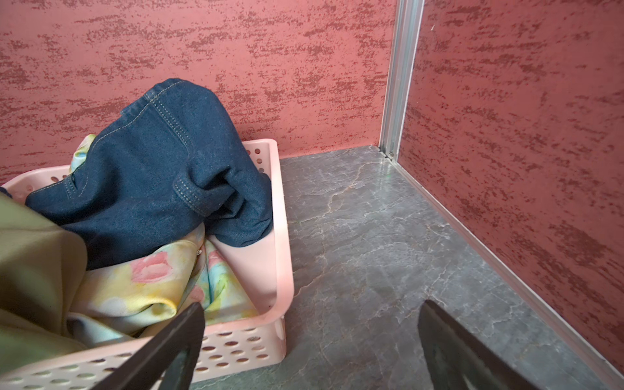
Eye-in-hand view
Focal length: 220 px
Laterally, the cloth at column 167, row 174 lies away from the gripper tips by 174 millimeters left.
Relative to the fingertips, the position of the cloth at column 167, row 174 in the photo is higher.
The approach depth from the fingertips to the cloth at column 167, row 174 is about 186 millimeters.
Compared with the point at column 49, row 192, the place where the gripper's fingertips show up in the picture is lower.
